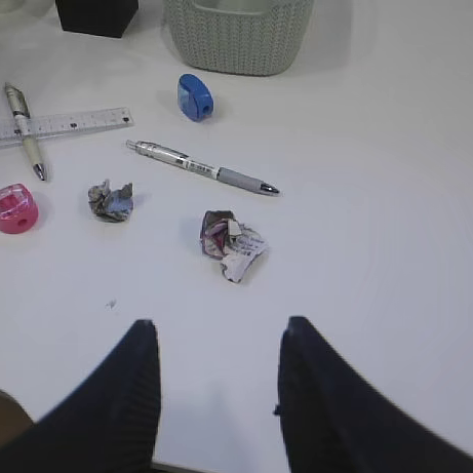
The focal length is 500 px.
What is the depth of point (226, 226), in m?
0.383
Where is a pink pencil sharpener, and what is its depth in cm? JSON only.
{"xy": [10, 207], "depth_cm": 40.9}
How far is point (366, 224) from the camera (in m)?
0.418
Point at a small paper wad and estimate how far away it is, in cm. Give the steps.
Pixel: (230, 241)
Opposite edges: (202, 224), (251, 263)
Size in the image = sqrt((251 - 202)^2 + (263 - 224)^2) = 63 px
True size: about 4.8 cm
Depth = focal length * true size / size in the image = 500 * 4.8 / 63 = 38.1 cm
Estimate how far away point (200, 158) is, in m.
0.465
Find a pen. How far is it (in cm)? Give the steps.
Pixel: (154, 151)
Opposite edges: (126, 141), (278, 193)
Size in the image = sqrt((278 - 126)^2 + (193 - 141)^2) = 161 px
True size: about 15.2 cm
Depth = focal length * true size / size in the image = 500 * 15.2 / 161 = 47.2 cm
